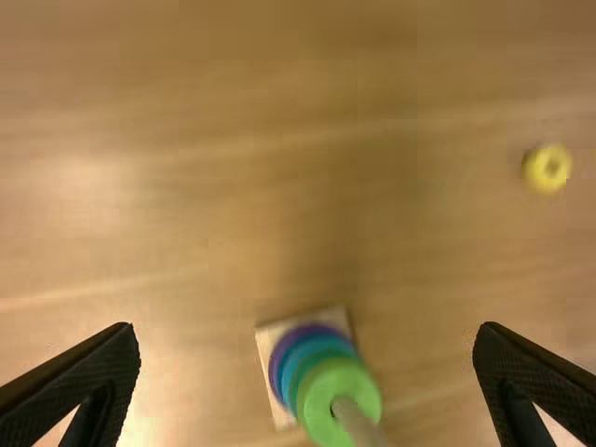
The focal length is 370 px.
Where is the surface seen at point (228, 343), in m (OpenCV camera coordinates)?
(-0.066, 0.111, 0.331)

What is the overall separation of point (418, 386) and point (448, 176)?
22.1cm

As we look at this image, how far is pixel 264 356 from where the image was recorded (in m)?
0.317

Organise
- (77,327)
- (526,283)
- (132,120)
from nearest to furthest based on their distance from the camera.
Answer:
(77,327) → (132,120) → (526,283)

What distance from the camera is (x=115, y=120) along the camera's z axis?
13.50 inches

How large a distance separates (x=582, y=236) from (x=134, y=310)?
1.597 feet

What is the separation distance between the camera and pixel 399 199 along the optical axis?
382mm

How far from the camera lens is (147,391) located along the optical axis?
313mm

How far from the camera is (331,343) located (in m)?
0.273

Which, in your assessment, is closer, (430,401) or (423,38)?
(430,401)

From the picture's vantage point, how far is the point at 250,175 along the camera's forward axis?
35.8 cm

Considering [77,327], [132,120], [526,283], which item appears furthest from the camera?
[526,283]

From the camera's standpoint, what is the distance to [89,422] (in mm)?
66

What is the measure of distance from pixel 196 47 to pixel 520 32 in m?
0.389

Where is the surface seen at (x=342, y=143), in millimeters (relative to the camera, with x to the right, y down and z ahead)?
(43, -81, 380)

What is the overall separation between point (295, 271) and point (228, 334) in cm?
8.5

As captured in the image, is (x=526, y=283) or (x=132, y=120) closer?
(x=132, y=120)

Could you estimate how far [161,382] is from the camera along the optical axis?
1.037ft

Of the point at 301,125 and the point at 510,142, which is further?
the point at 510,142

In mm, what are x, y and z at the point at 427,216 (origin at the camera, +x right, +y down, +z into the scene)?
(134, -5, 385)

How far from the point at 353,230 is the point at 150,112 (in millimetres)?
230

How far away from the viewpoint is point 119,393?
2.93 inches

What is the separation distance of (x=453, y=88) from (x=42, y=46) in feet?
1.400
